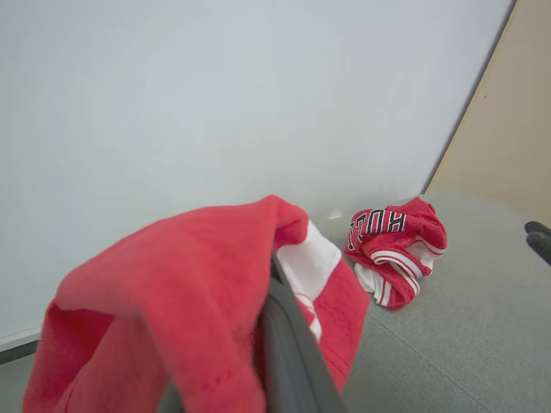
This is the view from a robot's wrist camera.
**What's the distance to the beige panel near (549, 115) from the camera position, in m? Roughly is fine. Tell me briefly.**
In this image, the depth of the beige panel near (549, 115) is roughly 1.18 m.

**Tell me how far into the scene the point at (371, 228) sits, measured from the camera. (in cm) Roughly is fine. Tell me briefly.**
The point at (371, 228) appears at a camera distance of 49 cm.

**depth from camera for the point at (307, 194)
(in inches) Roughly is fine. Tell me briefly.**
The camera is separated from the point at (307, 194) by 38 in.

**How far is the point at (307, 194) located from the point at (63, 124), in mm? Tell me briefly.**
The distance separating the point at (307, 194) and the point at (63, 124) is roughly 723 mm.

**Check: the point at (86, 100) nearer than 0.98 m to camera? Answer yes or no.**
yes

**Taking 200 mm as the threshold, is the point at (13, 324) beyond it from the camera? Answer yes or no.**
yes

